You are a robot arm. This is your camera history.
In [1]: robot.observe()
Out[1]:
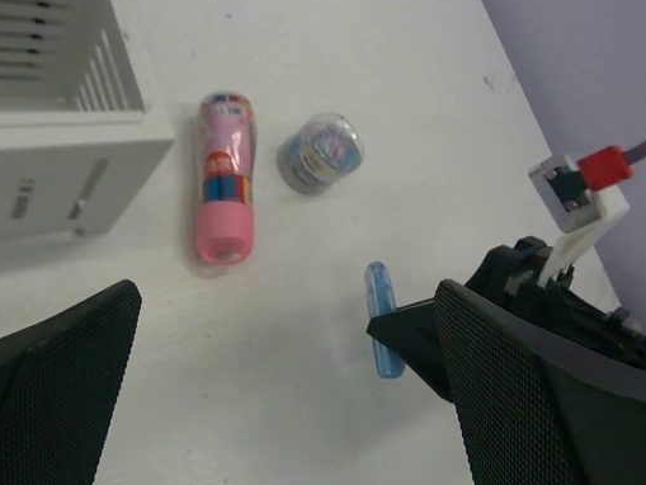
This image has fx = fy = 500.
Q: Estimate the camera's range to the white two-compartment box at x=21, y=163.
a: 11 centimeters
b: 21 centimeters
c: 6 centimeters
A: b
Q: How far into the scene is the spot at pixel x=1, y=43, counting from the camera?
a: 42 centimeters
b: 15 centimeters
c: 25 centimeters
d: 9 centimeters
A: c
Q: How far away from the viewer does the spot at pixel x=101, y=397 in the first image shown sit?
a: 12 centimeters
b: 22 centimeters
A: a
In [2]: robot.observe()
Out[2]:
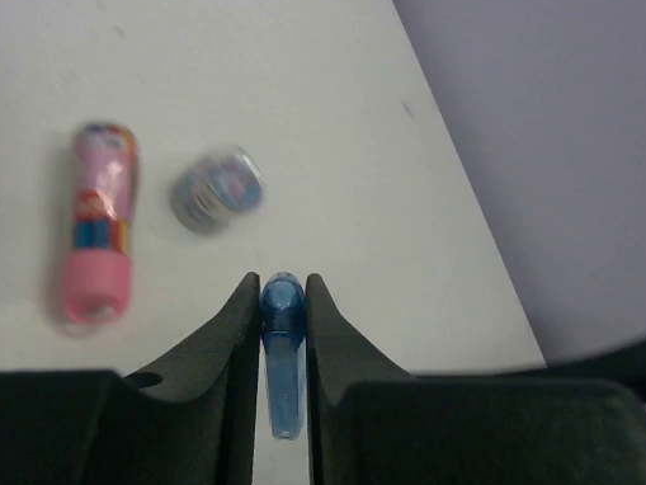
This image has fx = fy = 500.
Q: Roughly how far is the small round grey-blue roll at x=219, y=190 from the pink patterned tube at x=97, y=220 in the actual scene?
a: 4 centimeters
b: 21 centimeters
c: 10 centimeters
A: c
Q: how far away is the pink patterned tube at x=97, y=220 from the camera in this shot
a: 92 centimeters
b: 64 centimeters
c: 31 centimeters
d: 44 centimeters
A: c
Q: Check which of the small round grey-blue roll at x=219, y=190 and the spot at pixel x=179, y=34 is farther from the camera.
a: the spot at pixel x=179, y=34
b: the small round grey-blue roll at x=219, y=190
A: a
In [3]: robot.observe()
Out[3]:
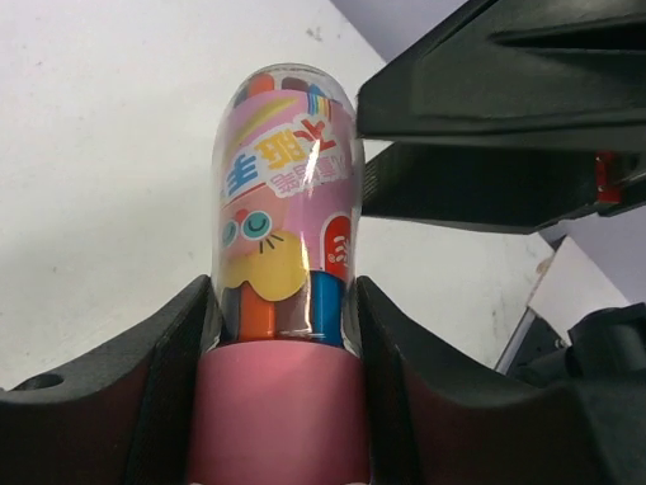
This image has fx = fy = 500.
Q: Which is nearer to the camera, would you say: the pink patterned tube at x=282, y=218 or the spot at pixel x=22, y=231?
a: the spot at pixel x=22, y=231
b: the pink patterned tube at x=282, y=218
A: b
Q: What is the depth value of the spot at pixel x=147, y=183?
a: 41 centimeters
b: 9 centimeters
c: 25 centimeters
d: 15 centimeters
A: a
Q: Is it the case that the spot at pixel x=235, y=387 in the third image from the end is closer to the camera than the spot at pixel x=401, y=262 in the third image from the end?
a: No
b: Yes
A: b
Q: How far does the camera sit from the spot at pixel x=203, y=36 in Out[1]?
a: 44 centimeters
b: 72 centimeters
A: a
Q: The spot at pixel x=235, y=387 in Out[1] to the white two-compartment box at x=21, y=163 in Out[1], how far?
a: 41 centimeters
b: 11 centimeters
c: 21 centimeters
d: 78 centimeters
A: c
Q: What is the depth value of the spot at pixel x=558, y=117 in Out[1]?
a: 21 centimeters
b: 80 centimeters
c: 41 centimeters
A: b
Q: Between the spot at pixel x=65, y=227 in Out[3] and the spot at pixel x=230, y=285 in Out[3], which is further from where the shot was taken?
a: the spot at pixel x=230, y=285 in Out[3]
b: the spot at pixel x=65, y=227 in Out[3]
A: b
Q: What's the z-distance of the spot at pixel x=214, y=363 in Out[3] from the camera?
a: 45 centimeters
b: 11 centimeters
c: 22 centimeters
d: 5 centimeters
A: b
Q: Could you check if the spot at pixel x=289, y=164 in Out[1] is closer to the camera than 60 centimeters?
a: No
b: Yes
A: b
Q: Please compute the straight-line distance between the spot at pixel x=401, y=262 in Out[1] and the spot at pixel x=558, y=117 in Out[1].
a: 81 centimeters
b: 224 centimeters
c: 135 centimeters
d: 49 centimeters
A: d
